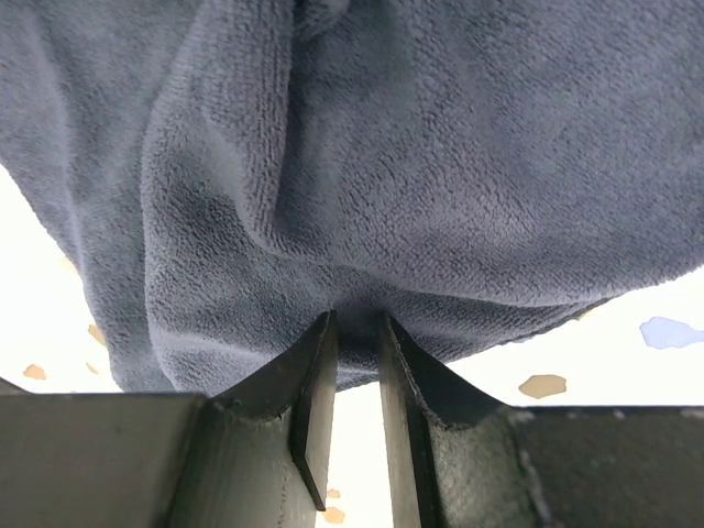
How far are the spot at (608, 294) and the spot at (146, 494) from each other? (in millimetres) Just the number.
123
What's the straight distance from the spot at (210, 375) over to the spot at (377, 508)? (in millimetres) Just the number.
113
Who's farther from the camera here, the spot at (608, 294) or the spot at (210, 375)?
spot at (210, 375)
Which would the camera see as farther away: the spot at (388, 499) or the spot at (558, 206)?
spot at (388, 499)
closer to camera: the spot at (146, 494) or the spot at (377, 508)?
spot at (146, 494)
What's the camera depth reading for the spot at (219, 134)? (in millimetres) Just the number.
107
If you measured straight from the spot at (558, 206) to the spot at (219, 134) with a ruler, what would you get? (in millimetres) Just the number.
88
